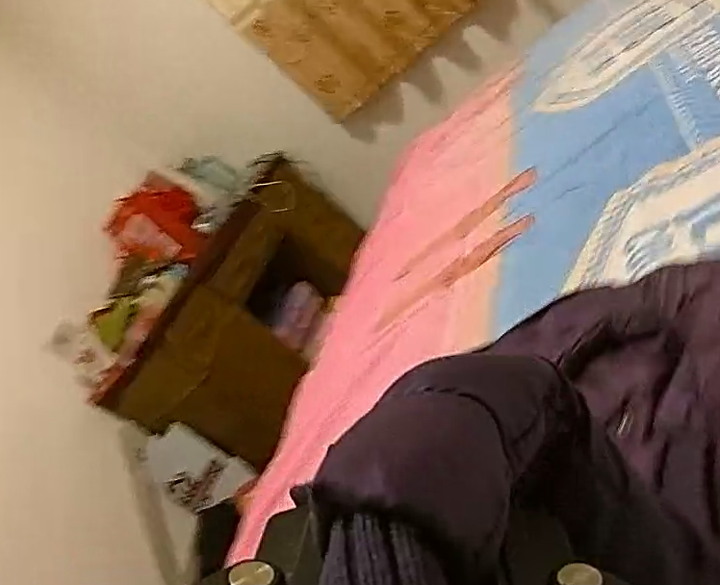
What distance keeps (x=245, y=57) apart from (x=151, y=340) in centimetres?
122.8

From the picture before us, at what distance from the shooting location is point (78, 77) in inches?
97.92

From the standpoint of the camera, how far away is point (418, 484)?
8.2 centimetres

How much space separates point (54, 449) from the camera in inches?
71.28

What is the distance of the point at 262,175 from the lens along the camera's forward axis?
7.689ft

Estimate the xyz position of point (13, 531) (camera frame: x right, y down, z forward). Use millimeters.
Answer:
(-1137, 754, 1563)

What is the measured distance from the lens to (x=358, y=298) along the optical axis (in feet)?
3.198

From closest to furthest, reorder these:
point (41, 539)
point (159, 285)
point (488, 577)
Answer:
point (488, 577) → point (41, 539) → point (159, 285)

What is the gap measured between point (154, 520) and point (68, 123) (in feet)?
5.940

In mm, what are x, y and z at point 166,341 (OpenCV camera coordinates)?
(-587, 143, 1717)

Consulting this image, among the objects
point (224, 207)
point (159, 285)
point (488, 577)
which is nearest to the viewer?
point (488, 577)

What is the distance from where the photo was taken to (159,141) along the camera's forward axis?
261.7 cm

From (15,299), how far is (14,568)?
0.979m

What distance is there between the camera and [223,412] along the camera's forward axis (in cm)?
182.2

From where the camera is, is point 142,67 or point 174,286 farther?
point 142,67

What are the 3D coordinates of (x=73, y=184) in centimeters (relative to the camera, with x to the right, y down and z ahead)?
(-127.0, -48.0, 236.9)

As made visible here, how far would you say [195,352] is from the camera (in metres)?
1.765

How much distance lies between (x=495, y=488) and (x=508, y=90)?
1.112 m

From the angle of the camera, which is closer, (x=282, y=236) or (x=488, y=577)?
(x=488, y=577)

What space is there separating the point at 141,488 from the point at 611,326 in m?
1.983

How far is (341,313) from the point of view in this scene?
3.267ft

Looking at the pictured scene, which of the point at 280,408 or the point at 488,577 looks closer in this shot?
the point at 488,577

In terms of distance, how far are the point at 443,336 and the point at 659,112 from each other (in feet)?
1.152
